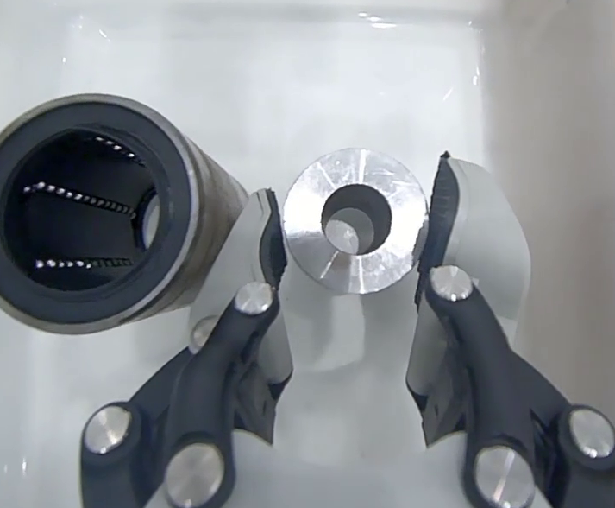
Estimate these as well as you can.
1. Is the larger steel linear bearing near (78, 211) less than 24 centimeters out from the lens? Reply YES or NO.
YES
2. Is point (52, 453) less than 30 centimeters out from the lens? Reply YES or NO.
YES
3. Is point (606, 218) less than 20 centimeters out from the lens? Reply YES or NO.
YES
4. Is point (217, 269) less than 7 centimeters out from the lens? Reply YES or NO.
NO
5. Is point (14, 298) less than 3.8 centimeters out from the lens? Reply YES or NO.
NO
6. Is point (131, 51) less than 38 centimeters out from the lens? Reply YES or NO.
YES
